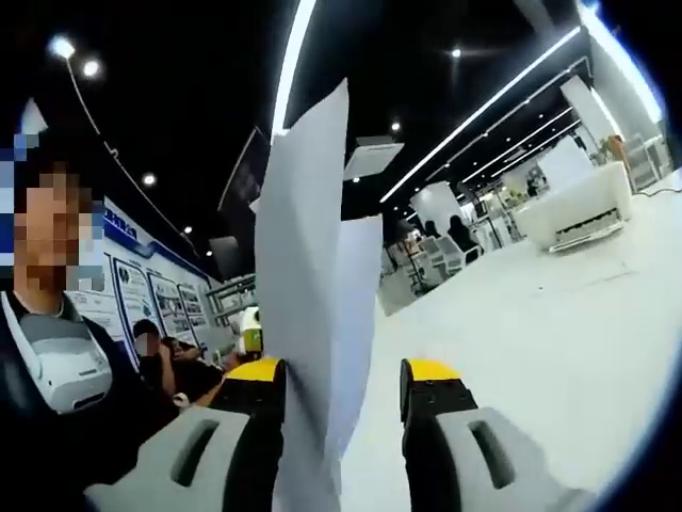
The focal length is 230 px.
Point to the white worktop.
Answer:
(533, 320)

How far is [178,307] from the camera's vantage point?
2.689m

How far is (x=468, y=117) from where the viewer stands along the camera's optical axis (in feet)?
9.762

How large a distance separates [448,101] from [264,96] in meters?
2.773

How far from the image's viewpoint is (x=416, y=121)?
3048 mm

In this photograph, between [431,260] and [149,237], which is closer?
[149,237]

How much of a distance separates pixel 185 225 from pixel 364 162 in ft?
10.974

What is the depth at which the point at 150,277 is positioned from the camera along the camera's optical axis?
2053 millimetres

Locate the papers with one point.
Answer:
[309, 288]

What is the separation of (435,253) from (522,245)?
2.650 metres

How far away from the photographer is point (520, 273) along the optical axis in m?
0.459

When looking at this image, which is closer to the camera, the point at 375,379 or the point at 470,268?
the point at 375,379

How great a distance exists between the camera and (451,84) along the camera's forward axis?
2.263 metres

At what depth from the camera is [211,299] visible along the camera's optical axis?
4.918m

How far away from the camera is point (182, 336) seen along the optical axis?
242.3 centimetres

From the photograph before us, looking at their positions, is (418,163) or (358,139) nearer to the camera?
(358,139)

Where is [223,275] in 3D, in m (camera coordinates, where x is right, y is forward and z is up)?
(-0.862, 1.475, -0.122)

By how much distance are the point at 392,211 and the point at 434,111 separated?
128.15 inches

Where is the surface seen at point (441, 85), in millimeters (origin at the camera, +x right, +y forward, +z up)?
(1444, 2282, 2498)
